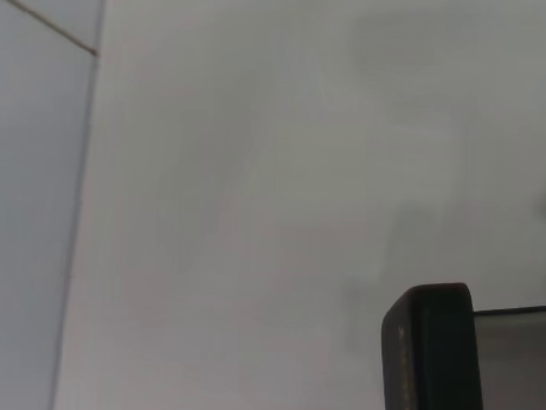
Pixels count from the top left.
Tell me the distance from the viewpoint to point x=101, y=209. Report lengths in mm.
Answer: 418 mm
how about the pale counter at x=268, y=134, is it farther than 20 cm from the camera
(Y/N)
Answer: Y
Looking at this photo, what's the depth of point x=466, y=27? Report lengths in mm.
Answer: 336 mm
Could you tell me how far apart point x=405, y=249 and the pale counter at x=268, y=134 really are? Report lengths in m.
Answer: 0.100 m
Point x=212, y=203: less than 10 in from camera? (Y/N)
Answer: N
